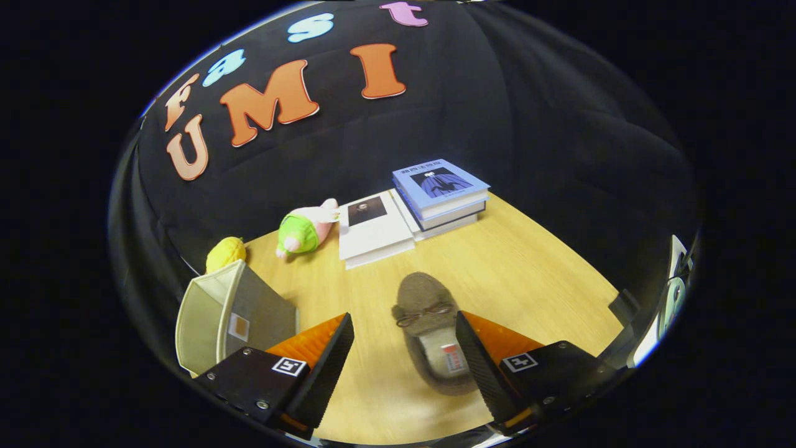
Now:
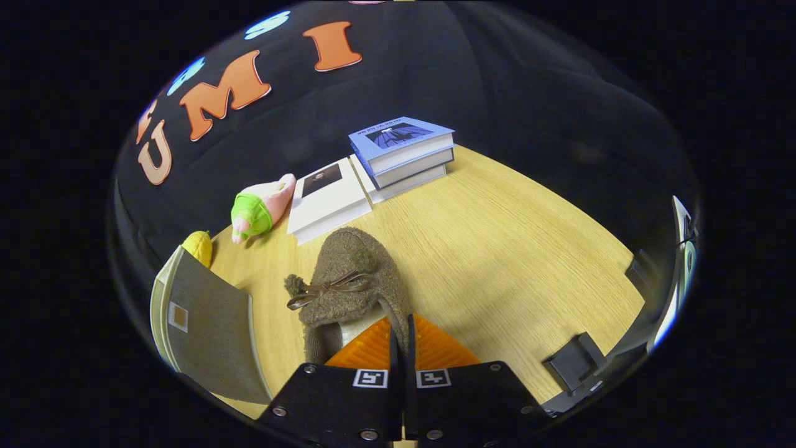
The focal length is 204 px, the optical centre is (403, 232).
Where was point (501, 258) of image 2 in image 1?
[515, 294]
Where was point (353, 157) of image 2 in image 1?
[394, 192]
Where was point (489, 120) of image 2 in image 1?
[513, 161]
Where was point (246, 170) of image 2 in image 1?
[286, 186]
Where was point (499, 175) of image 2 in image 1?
[520, 224]
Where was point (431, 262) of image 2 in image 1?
[465, 294]
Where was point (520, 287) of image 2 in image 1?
[527, 315]
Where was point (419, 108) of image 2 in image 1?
[451, 146]
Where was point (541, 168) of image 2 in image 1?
[556, 208]
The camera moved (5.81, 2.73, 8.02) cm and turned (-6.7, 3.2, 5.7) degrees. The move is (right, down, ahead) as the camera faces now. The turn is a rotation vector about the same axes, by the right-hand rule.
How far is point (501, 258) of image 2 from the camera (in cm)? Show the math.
Same point in image 1: (515, 294)
Lens distortion: too large to triangulate
Estimated depth: about 22.3 cm
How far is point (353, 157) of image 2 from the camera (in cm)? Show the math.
Same point in image 1: (394, 192)
Lens distortion: too large to triangulate
Estimated depth: about 52.7 cm
